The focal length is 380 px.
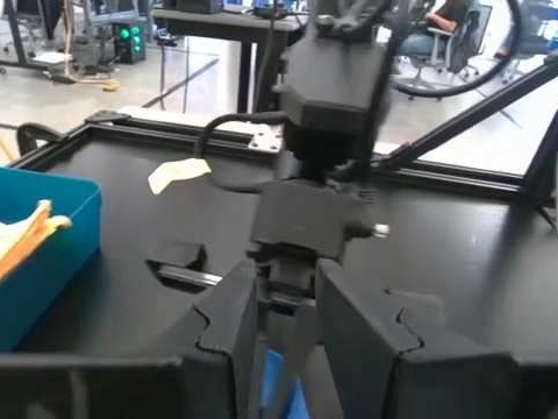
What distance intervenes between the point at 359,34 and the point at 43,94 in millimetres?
4110

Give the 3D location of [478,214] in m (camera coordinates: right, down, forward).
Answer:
(0.278, 0.008, 0.545)

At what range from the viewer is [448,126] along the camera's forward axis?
0.566 m

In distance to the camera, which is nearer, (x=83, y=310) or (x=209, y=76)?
(x=83, y=310)

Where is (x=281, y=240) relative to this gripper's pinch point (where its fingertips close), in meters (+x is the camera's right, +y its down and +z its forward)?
(-0.001, -0.004, 0.084)

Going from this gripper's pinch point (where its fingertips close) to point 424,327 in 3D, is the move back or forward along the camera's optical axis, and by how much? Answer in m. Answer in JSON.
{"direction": "back", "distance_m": 0.041}

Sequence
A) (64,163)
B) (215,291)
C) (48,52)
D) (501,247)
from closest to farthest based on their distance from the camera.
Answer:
1. (215,291)
2. (501,247)
3. (64,163)
4. (48,52)

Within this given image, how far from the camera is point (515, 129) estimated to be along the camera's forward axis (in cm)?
367.1

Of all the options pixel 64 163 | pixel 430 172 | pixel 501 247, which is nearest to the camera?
pixel 501 247

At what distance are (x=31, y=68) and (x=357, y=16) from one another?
494.1 centimetres

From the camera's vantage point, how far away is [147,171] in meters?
0.546

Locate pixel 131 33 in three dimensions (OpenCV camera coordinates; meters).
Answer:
(-1.902, -2.273, 4.730)

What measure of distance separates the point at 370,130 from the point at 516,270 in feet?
1.094

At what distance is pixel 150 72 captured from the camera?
452.0 centimetres

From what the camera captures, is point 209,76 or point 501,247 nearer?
point 501,247

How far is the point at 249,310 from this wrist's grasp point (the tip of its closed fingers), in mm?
32

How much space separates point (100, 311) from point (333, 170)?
235 millimetres

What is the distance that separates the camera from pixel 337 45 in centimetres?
22.1

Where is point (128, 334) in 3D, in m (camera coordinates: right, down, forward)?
(-0.125, 0.104, 0.303)

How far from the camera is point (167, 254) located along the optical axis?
22.8cm

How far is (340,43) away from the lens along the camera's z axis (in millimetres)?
222

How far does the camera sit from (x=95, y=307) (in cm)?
32.1

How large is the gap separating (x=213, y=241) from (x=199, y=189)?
12.1 centimetres

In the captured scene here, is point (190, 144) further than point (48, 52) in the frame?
No

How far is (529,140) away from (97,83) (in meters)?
4.247

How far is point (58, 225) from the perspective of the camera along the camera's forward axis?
0.295 meters

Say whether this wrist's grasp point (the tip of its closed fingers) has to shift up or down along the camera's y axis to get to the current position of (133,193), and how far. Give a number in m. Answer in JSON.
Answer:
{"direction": "up", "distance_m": 0.041}
